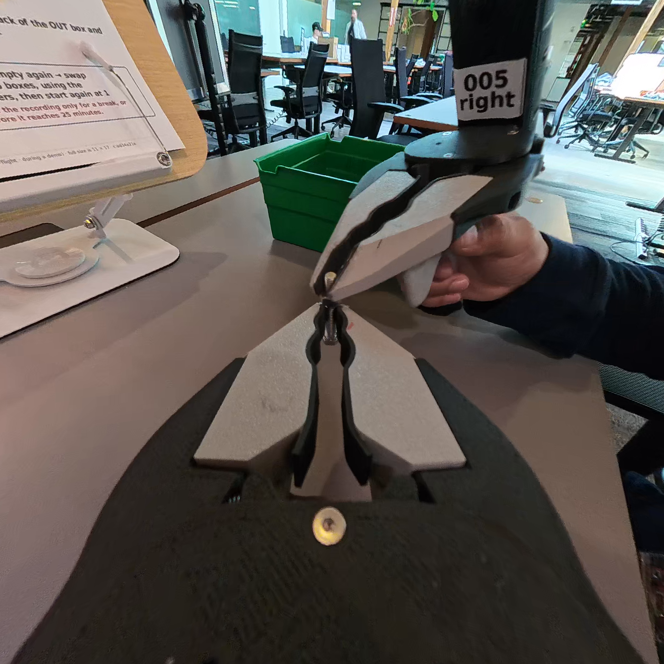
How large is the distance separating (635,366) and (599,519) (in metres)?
0.158

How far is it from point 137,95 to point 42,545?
352 mm

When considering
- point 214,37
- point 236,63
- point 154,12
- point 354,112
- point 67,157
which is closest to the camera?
point 67,157

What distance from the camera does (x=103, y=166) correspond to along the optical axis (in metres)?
0.225

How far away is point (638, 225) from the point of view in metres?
2.478

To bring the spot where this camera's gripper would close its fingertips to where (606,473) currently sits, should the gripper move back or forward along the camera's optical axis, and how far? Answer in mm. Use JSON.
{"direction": "forward", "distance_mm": 50}

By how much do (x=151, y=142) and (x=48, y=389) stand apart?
9.17 inches

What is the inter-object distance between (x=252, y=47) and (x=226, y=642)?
3.354 m

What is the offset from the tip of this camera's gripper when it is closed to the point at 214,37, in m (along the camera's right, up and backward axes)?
(-0.307, 0.755, -0.576)

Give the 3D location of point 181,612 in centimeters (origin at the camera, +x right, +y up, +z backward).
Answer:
(-2.2, -4.1, -4.1)

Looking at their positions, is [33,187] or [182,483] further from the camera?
[33,187]

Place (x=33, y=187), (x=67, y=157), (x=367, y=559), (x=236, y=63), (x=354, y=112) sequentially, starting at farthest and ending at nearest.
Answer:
(x=236, y=63)
(x=354, y=112)
(x=67, y=157)
(x=33, y=187)
(x=367, y=559)

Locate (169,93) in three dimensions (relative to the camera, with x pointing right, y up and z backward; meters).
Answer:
(-0.164, 0.241, -0.282)

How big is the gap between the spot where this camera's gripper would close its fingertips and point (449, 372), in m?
0.161

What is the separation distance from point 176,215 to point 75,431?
0.355 meters

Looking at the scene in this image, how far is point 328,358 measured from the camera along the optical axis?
25.9cm

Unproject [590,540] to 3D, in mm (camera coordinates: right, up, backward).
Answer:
(160, -129, -173)

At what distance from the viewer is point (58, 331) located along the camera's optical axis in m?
0.259

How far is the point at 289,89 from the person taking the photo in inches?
125.92

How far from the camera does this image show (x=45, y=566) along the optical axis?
0.483 ft

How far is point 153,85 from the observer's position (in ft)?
0.884

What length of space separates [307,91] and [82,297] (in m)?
4.051

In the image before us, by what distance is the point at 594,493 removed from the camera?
0.192m

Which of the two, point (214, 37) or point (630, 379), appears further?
point (214, 37)

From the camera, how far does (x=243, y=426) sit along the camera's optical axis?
0.072 meters

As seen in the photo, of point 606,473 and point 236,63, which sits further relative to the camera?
point 236,63

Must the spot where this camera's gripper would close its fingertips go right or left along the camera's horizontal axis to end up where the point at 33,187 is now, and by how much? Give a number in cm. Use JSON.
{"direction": "left", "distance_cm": 20.8}
